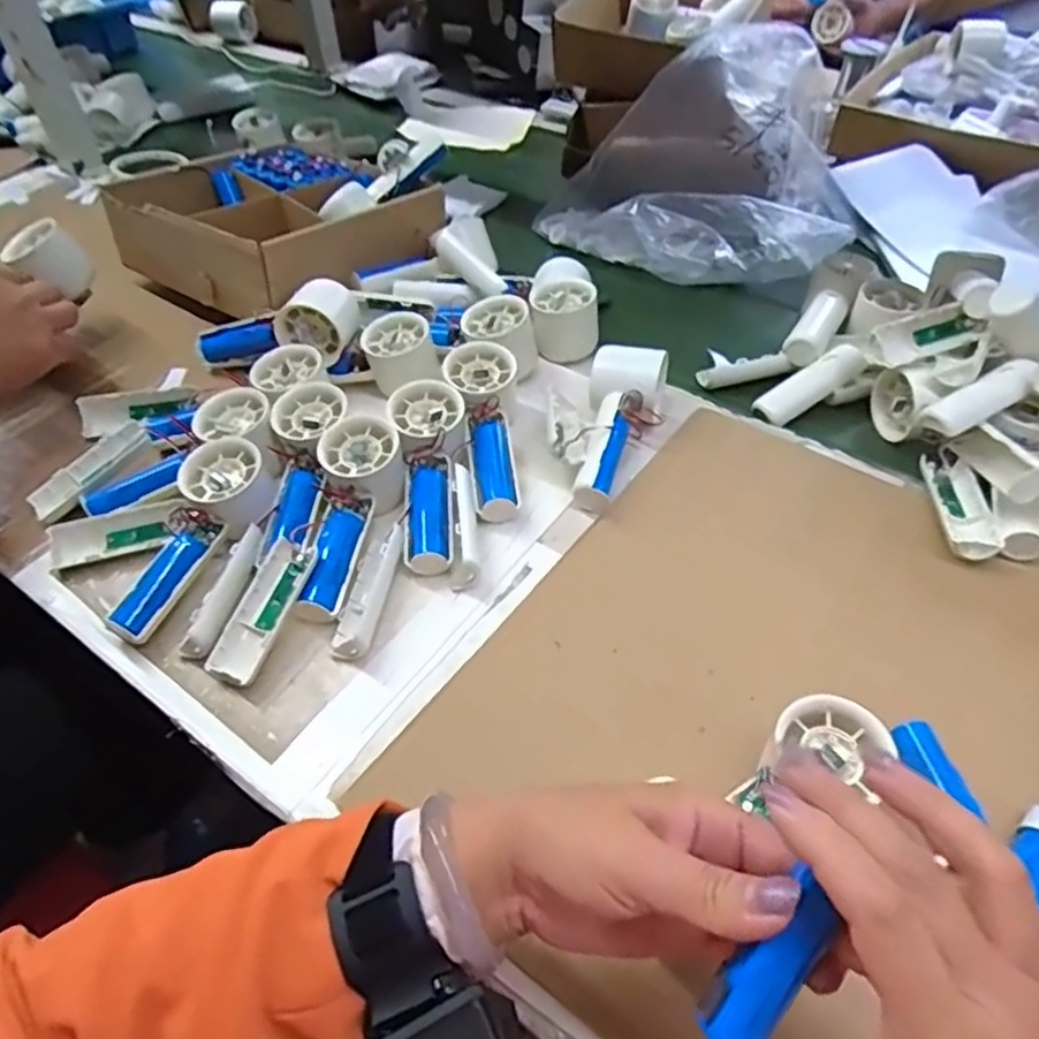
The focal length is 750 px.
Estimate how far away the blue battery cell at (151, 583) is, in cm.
50.1
